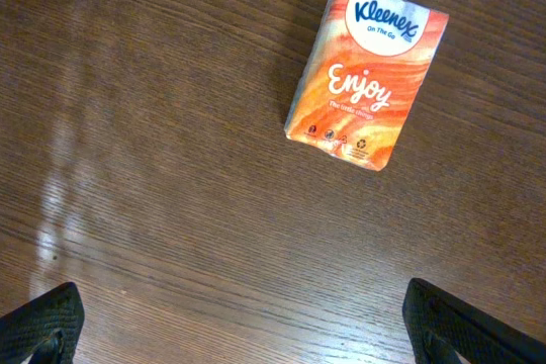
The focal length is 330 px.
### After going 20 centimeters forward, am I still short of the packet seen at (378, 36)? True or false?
False

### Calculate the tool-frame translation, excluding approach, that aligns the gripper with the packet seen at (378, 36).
5.8 centimeters right / 6.7 centimeters up

